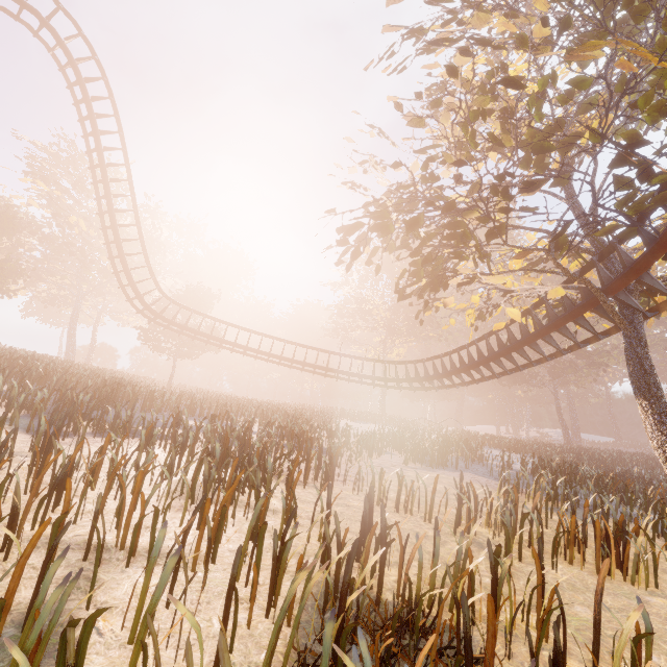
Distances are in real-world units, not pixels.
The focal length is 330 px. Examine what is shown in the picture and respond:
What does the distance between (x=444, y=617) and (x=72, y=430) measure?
1082 centimetres

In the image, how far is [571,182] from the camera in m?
11.7

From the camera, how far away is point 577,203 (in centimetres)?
1148

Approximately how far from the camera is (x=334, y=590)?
4.10 meters

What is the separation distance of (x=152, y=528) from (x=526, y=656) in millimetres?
4637

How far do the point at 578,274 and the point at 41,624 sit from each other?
45.4ft

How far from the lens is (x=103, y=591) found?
373cm

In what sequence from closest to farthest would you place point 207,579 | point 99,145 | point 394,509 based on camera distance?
point 207,579
point 394,509
point 99,145

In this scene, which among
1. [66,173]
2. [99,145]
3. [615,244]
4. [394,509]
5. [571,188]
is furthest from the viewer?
[66,173]

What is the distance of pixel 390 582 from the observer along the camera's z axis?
193 inches

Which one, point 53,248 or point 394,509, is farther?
point 53,248

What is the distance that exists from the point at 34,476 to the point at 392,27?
12.6m

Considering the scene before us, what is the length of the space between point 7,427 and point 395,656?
1119 cm

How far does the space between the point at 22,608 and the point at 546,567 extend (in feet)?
26.2

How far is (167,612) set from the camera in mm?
3576

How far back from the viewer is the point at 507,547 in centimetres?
557

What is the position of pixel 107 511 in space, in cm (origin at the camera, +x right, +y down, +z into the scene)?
(-382, 301, 564)

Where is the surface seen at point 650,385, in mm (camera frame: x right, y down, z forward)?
(8453, 1374, 8883)

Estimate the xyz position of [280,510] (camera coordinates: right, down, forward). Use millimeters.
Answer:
(-1103, 3702, 6988)

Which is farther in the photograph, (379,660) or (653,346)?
(653,346)

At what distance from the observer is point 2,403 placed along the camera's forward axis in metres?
11.4

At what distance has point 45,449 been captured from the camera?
255 inches

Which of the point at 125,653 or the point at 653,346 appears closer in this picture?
the point at 125,653
